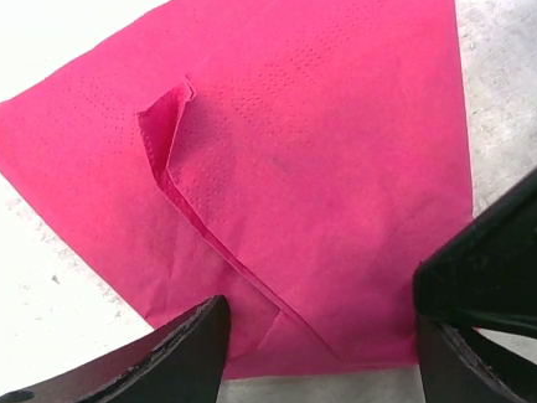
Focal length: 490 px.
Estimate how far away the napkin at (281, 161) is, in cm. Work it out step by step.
Actual size ≈ 14.5 cm
Opposite edges: (14, 184), (466, 146)
Size in the image = sqrt((466 - 14)^2 + (184 - 146)^2) = 454 px
Depth = focal length * actual size / size in the image = 490 * 14.5 / 454 = 15.6 cm
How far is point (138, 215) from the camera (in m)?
0.15
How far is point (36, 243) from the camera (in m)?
0.15
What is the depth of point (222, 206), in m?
0.14
